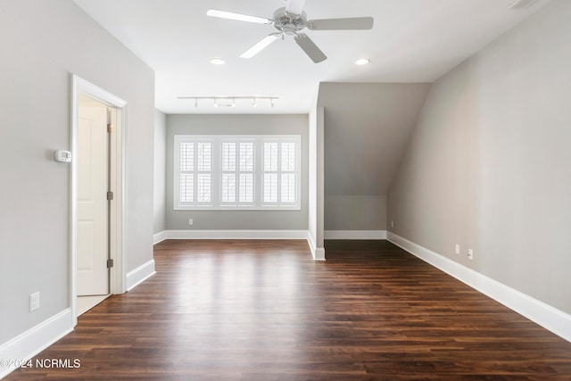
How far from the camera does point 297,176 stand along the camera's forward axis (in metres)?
6.64

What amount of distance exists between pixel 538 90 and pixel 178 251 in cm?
551

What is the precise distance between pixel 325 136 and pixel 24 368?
486 centimetres

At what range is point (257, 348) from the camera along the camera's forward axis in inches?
85.8

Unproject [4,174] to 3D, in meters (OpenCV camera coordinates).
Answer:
(-1.82, -0.10, 1.89)

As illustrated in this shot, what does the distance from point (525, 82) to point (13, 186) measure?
4340 millimetres

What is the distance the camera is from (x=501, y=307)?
2951 millimetres

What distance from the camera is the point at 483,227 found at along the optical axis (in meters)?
3.39

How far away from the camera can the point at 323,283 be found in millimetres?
3678

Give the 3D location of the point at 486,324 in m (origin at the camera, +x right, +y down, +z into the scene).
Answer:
(1.78, 1.19, 2.58)

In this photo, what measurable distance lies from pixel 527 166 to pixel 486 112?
868 mm

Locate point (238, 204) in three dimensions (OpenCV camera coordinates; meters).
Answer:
(-1.07, 0.33, 6.64)

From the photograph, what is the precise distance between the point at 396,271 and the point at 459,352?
81.2 inches

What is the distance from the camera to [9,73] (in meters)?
1.91

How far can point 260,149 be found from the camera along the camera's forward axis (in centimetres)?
663

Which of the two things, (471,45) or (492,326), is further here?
(471,45)

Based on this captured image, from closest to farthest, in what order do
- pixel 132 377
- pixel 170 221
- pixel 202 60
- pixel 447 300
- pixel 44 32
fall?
pixel 132 377
pixel 44 32
pixel 447 300
pixel 202 60
pixel 170 221

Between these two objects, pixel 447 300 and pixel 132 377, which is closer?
pixel 132 377

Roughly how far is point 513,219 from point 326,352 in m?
2.34

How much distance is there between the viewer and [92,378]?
184 cm

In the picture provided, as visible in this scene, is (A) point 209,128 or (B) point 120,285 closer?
(B) point 120,285

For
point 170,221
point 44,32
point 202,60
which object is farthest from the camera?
point 170,221

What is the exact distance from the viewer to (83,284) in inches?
128
